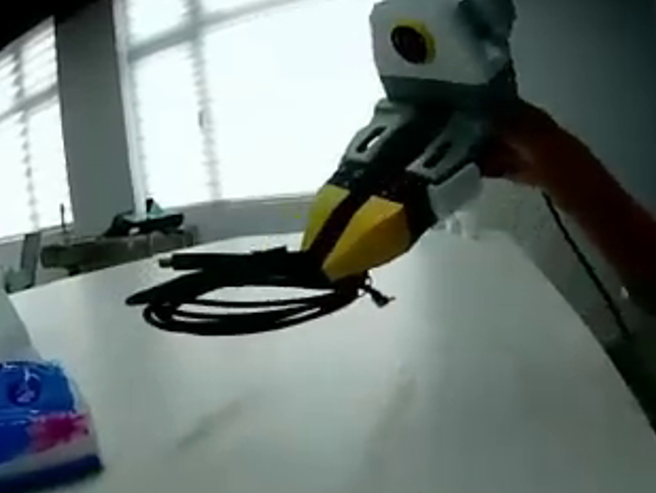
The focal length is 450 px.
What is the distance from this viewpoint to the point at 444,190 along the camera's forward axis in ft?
0.737

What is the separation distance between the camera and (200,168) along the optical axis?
2.658 meters

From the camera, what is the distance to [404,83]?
0.854ft

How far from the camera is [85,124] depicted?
113.61 inches

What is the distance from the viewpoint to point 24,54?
313.0cm

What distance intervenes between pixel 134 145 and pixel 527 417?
3013 millimetres

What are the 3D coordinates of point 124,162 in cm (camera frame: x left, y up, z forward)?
(134.7, 60.6, 280.0)

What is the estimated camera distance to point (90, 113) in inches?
112.70

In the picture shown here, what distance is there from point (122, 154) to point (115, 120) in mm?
262

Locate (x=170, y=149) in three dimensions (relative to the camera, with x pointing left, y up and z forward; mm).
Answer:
(976, 641, 2722)

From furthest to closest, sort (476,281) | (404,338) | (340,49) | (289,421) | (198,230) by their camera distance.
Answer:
(198,230)
(340,49)
(476,281)
(404,338)
(289,421)

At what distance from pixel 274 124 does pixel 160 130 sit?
831 mm

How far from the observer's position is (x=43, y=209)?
3.179 meters

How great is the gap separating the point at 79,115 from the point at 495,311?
331.1 centimetres

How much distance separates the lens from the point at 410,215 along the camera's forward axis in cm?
22.2

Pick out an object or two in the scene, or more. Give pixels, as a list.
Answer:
- cable [243, 294]

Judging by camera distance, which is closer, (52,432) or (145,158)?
(52,432)

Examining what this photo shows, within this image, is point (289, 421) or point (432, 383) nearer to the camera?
point (289, 421)
